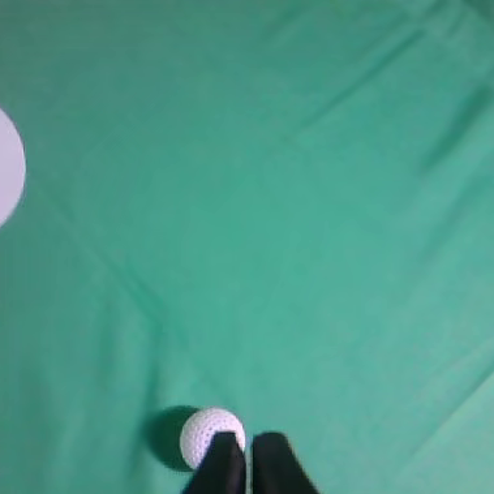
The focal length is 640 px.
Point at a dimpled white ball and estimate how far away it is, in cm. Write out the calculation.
Pixel: (210, 421)
Endpoints: (180, 446), (240, 422)
Size in the image = sqrt((240 - 180)**2 + (446 - 422)**2) = 65 px
Physical size ~ 4.0 cm
Distance from the camera = focal length * physical size / size in the image = 640 * 4.0 / 65 = 39.4 cm
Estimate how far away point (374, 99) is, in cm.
51.4
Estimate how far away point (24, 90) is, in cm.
50.1
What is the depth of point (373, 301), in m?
0.460
